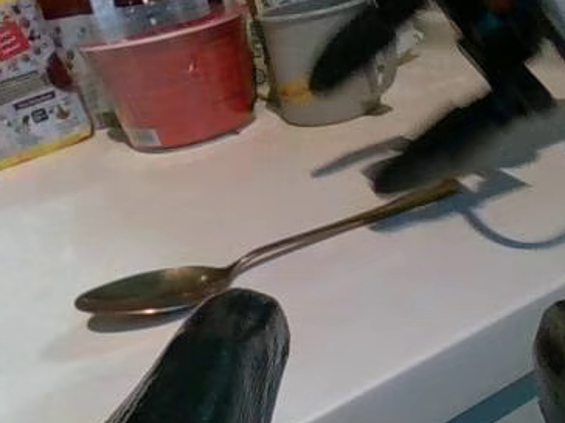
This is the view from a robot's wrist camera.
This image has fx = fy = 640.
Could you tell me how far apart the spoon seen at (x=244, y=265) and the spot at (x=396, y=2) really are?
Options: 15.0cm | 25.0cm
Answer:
15.0cm
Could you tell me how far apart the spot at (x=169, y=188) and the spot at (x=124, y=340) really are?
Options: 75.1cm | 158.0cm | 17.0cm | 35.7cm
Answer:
17.0cm
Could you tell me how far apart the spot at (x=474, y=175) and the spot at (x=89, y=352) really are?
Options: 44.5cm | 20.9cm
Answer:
20.9cm
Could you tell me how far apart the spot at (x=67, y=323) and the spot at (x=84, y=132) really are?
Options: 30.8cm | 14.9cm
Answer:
30.8cm
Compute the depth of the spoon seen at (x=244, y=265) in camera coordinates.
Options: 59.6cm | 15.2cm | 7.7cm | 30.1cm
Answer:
30.1cm
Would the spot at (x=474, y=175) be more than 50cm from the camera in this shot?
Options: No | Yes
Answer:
No
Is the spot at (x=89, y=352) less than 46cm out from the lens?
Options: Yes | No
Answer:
Yes
